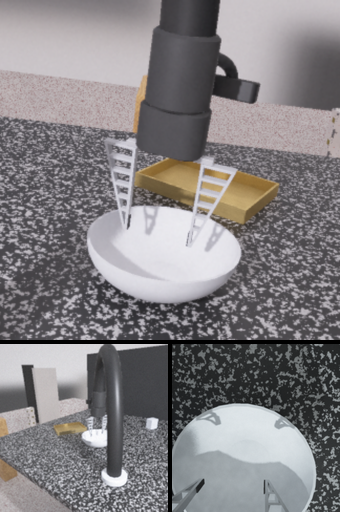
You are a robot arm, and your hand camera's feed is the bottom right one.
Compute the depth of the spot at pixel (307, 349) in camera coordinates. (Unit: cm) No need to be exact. Approx. 18 cm.
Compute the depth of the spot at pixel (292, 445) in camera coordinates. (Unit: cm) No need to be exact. Approx. 18 cm.
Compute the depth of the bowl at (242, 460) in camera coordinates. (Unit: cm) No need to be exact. Approx. 21 cm.
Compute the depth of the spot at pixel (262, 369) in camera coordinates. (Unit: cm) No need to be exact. Approx. 19 cm.
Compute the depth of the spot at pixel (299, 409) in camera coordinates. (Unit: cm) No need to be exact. Approx. 19 cm.
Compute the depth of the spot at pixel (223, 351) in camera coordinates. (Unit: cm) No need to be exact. Approx. 19 cm.
